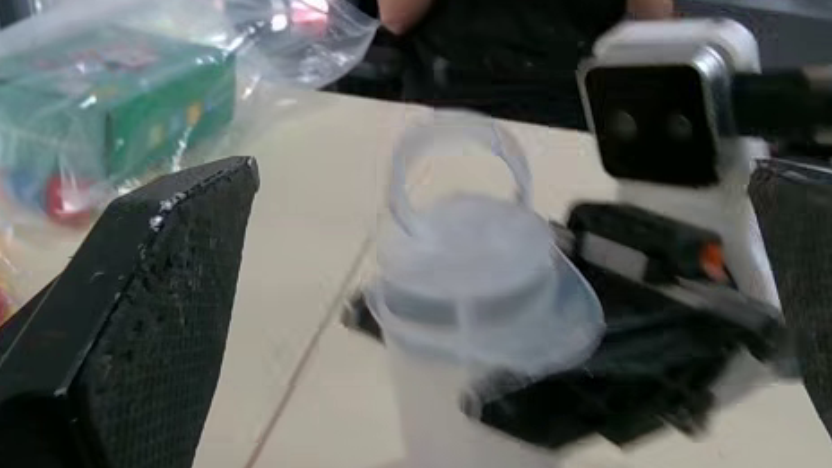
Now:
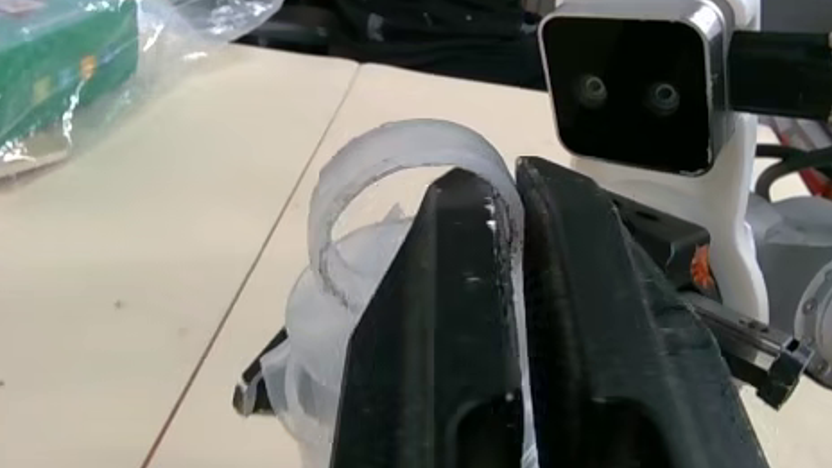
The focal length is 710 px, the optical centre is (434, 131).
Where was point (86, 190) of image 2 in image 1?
hidden
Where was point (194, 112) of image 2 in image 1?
[285, 154]
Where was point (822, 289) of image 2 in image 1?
out of view
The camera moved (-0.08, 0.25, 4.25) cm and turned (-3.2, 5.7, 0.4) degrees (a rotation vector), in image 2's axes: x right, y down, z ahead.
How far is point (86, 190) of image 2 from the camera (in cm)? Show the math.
Same point in image 1: hidden, so can't triangulate
Estimated depth ≈ 45.4 cm
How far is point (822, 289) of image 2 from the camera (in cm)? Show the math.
Same point in image 1: out of view, so can't triangulate
Estimated depth ≈ 22.7 cm
